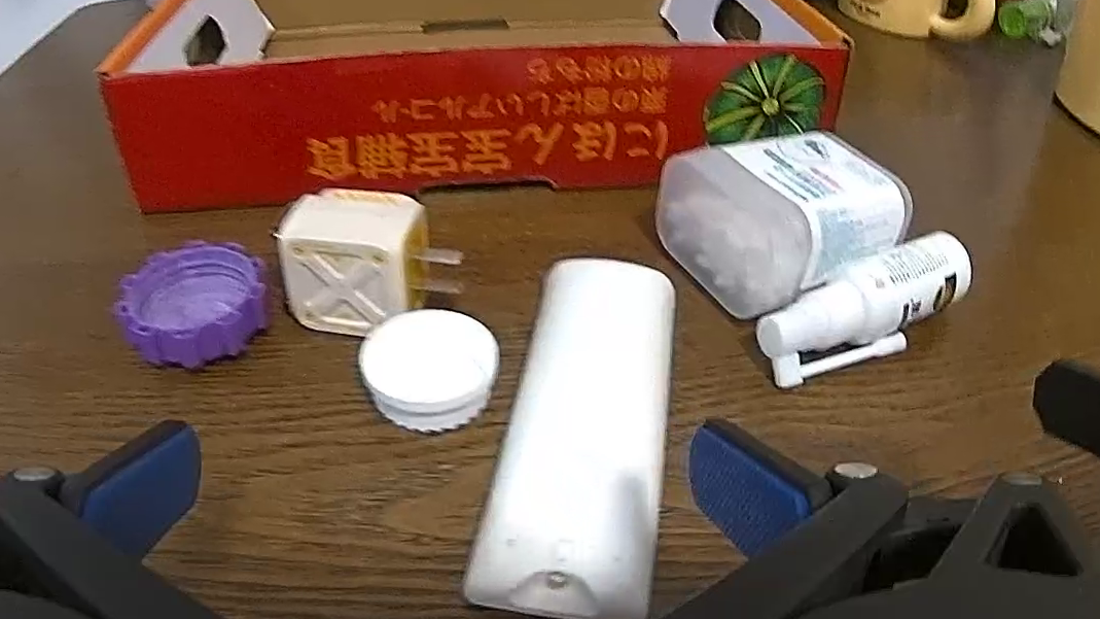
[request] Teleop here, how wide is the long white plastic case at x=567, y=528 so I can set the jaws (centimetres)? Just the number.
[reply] 4.4
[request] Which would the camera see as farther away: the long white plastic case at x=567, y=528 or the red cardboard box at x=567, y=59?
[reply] red cardboard box
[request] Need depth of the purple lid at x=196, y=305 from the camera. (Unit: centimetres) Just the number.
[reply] 25.4
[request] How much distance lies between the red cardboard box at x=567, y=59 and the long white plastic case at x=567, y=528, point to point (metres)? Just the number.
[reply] 0.187
